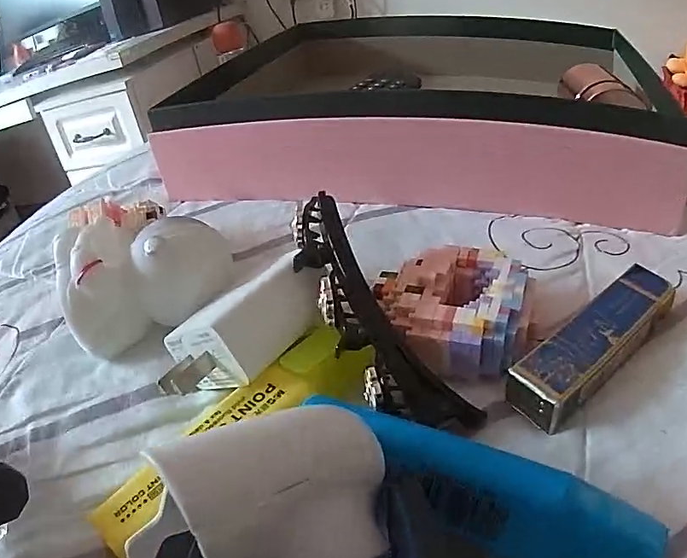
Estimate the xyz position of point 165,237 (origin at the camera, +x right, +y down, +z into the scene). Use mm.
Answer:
(-62, -16, 179)

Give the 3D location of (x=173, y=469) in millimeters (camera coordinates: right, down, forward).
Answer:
(-30, 33, 84)

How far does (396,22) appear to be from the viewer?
41.5 centimetres

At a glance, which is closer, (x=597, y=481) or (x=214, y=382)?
(x=597, y=481)

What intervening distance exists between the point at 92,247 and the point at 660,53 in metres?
1.351

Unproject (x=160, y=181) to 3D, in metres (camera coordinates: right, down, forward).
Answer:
(-0.117, -0.066, 0.326)

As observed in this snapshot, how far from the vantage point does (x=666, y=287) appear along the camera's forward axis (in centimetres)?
16.5

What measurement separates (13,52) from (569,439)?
2119 millimetres

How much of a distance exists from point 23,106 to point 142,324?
1.182 m

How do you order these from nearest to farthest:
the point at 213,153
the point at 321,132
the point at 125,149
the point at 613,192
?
the point at 613,192 → the point at 321,132 → the point at 213,153 → the point at 125,149

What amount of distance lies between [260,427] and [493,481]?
0.053 m

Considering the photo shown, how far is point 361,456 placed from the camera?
10.1cm

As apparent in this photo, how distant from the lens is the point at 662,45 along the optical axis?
1028mm

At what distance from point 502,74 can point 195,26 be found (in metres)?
0.975

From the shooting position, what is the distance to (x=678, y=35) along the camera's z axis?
99.7cm

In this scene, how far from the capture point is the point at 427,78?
0.420 meters

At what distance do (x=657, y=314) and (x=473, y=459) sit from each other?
10.0 centimetres

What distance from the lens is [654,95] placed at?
244 mm

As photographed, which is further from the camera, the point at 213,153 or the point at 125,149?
the point at 125,149

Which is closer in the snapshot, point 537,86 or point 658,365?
point 658,365

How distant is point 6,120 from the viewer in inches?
42.82

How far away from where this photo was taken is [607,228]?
0.225 meters

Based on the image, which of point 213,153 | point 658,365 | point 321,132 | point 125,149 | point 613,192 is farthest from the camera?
point 125,149
